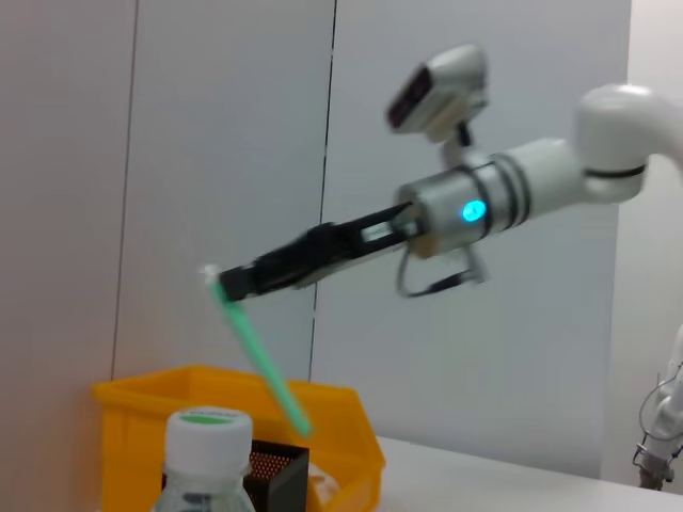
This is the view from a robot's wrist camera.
For a two-finger grasp, how wide is the bottle cap near 207,437?
Roughly 0.030 m.
